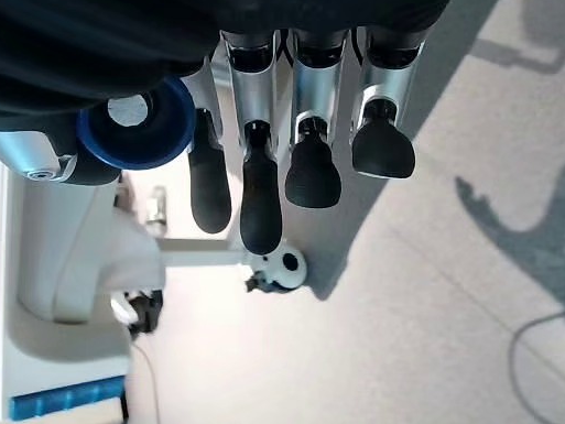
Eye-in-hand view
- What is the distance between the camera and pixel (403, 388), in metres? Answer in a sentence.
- Pixel (403, 388) appears at a camera distance of 0.571 m.
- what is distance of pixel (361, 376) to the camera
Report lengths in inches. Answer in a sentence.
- The depth of pixel (361, 376) is 24.6 in.
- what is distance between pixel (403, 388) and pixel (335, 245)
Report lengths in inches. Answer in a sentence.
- The Euclidean distance from pixel (403, 388) to pixel (335, 245) measures 10.0 in.
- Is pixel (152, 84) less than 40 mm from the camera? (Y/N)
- N
